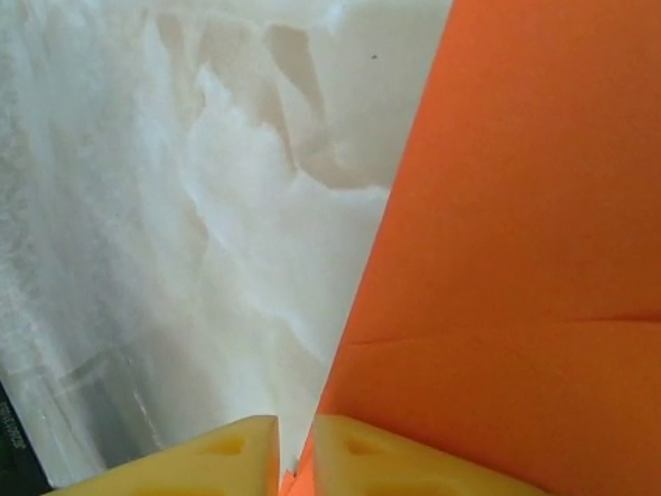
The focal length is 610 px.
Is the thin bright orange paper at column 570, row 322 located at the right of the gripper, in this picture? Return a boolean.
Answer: true
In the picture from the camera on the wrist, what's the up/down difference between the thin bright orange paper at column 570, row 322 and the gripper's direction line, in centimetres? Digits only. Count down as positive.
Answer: -3.7
